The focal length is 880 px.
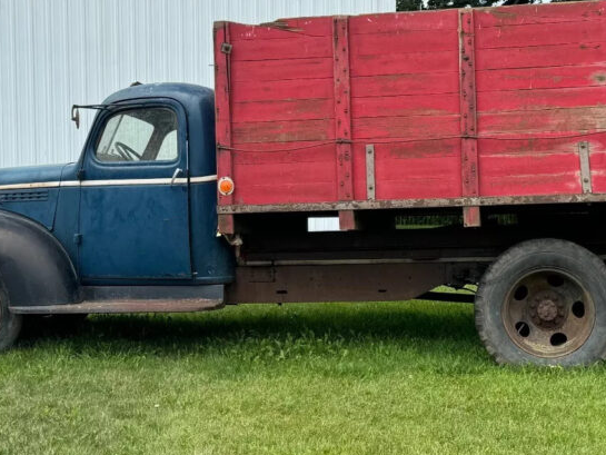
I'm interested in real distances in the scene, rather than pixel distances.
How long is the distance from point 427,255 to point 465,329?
1.41m

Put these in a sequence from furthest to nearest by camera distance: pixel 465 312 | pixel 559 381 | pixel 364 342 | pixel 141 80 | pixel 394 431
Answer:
pixel 141 80 → pixel 465 312 → pixel 364 342 → pixel 559 381 → pixel 394 431

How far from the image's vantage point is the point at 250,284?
6699 millimetres

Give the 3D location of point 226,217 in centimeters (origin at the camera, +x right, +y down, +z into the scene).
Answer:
(-54, -7, 622)

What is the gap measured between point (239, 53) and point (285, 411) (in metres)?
2.50

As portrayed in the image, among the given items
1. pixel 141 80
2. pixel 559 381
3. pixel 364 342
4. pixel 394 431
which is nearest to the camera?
pixel 394 431

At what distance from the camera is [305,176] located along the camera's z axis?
20.0 feet

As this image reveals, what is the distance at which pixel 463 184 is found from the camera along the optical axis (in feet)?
19.2

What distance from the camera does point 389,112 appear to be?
5956 millimetres

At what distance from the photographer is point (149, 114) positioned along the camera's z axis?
22.1ft

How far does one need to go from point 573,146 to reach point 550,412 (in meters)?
1.83

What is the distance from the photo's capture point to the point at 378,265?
6.57 meters

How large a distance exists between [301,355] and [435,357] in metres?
1.00

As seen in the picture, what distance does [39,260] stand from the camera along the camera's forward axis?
6.55m

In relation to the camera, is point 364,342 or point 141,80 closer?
point 364,342

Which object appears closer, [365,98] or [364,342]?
[365,98]

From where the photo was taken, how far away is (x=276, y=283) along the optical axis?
6675mm

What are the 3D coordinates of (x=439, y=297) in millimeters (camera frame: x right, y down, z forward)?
(1110, 568, 7061)

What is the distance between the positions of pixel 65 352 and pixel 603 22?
14.9 feet

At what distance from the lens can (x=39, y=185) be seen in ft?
22.7

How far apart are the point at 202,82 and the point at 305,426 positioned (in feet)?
35.6

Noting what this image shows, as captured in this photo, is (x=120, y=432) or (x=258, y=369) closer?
(x=120, y=432)

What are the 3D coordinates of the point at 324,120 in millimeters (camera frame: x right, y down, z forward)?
(148, -737, 6052)
